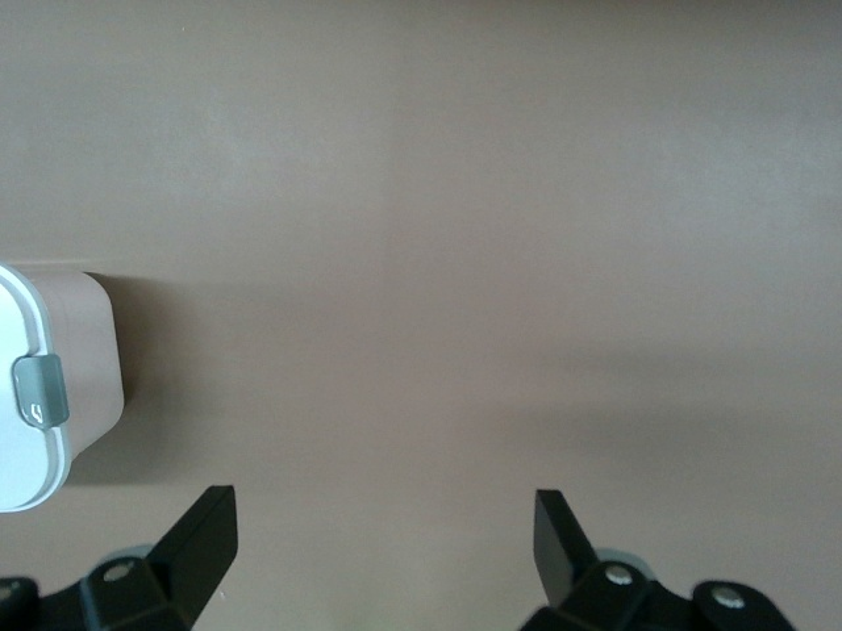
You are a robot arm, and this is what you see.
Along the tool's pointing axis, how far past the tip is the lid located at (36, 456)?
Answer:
Around 11.0 inches to go.
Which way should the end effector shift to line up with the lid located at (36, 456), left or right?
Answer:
I'm going with left.
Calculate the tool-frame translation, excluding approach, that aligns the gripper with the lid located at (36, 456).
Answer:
It's 13.1 inches left and 3.8 inches down in the gripper's frame.
